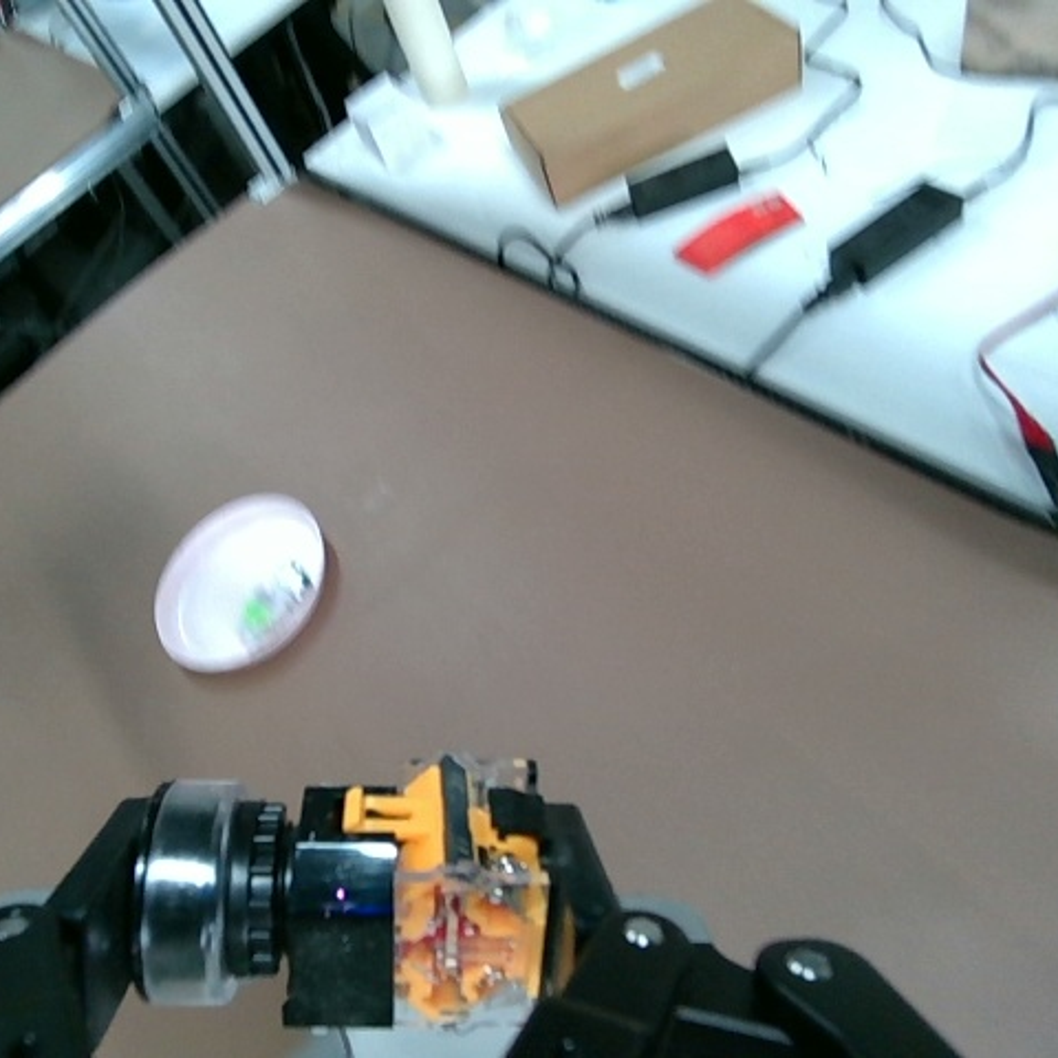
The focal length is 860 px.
width of the plate? A rough figure will do.
7 inches
Depth estimate for the box at (724,56), please. A rough figure will do.
36 inches
Tell me the distance from the viewpoint to the plate. A rough figure will do.
33 inches
